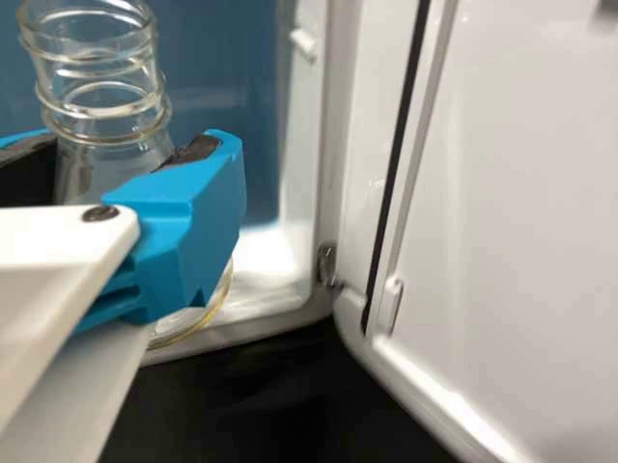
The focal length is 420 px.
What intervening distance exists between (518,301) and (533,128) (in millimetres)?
68

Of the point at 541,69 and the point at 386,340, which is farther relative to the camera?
the point at 386,340

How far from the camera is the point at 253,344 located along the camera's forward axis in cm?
29.1

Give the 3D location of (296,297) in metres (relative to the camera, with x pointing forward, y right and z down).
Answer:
(0.284, -0.006, 0.044)

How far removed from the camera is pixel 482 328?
187 millimetres

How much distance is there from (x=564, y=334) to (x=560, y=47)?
99 mm

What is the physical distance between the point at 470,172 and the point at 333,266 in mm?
114

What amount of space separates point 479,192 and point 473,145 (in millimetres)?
19

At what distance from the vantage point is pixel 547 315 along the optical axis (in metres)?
0.159

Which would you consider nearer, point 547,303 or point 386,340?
point 547,303

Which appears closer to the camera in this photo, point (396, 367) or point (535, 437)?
point (535, 437)

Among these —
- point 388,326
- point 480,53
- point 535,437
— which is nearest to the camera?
point 480,53

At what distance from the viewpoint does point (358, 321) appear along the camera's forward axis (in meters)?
0.255

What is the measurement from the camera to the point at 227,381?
10.65 inches

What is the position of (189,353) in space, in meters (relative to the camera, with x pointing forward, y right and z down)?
(0.283, -0.077, 0.081)

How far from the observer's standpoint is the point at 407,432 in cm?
24.7

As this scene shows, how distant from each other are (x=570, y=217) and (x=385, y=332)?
12.7 centimetres

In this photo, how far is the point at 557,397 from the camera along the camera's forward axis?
0.169 meters

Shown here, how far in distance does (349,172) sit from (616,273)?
0.119m

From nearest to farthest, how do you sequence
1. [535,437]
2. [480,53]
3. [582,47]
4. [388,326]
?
[582,47] < [480,53] < [535,437] < [388,326]

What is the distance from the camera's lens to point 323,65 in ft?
0.616

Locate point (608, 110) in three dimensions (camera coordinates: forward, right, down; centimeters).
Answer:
(12.0, 8.6, -3.4)

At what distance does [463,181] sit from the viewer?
16.7 cm
